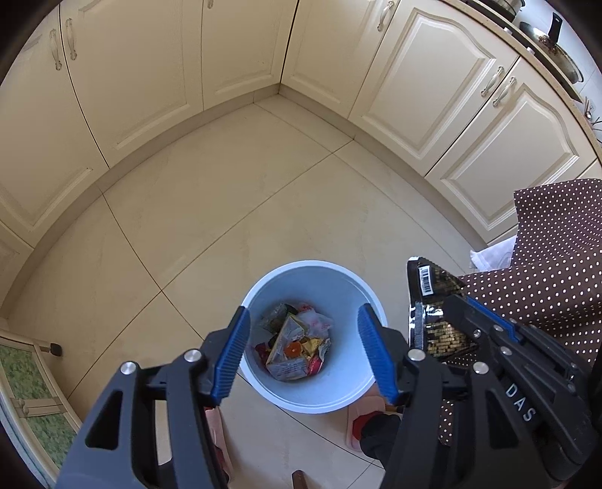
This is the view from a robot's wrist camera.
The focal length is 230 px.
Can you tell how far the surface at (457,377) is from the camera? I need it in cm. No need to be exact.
Roughly 6 centimeters.
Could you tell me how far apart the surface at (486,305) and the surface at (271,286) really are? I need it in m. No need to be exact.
approx 0.34 meters
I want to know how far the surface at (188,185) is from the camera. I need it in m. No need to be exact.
Depth: 0.68 meters.
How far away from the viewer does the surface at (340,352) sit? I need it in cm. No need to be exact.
About 48 centimeters from the camera.
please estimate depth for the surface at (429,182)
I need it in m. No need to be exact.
It's roughly 0.82 meters from the lens.
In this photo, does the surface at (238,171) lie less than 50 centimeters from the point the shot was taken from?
no
